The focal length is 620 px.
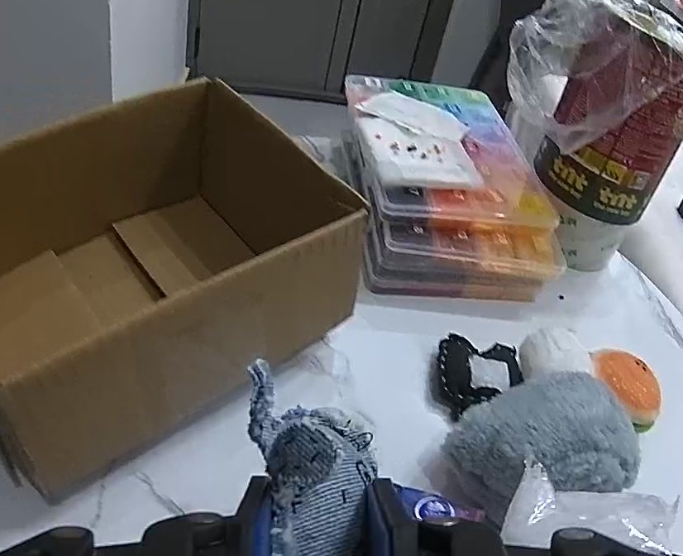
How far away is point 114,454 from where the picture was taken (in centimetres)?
26.7

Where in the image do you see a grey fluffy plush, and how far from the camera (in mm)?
(546, 443), 263 mm

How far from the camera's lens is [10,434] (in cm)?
21.9

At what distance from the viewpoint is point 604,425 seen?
26.6cm

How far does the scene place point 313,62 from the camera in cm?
191.9

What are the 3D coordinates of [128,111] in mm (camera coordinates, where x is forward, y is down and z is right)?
(345, -102, -126)

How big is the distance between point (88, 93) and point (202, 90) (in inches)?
27.13

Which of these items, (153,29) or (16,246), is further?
(153,29)

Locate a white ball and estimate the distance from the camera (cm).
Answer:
(554, 352), 35.7 cm

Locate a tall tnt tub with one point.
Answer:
[620,125]

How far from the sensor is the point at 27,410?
0.21m

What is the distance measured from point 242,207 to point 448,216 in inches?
5.24

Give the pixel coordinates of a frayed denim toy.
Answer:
(318,497)

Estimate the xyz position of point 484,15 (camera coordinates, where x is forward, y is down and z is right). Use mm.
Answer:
(1795, -840, 453)

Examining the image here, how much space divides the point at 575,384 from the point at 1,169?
0.33 metres

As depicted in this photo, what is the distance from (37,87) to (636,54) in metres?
0.92

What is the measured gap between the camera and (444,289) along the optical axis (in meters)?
0.41

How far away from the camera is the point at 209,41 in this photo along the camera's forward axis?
1853mm

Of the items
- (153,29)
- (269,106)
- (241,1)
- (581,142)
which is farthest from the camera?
(269,106)

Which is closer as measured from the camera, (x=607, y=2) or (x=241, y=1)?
(x=607, y=2)

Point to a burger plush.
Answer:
[628, 385]

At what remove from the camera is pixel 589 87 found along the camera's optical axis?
0.38m
